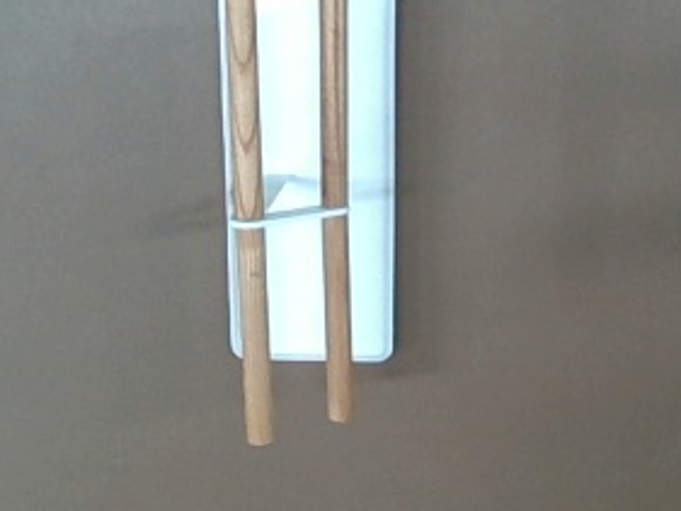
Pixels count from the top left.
From the camera's point of view, is pixel [418, 335] more than 400 mm away? Reply YES or NO. -> YES.
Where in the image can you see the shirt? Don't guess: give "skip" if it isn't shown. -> skip
